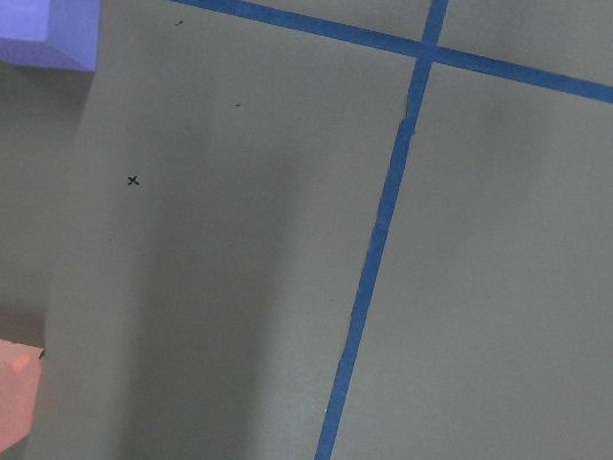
The depth at pixel (465,420) is 34.5 centimeters.
The distance from the camera to pixel (489,378) is 34.4 centimeters.
Along the camera's viewing axis, pixel (6,281) is 35.7 centimeters out.
Along the camera's viewing axis, pixel (496,12) is 33.9 centimeters out.
The camera sees pixel (314,154) at a depth of 34.6 centimeters.
The vector from pixel (230,451) to pixel (6,281) has a length of 18.8 centimeters.
In camera coordinates, pixel (230,451) has a depth of 35.3 centimeters.
Pixel (70,449) is at a depth of 35.8 centimeters.
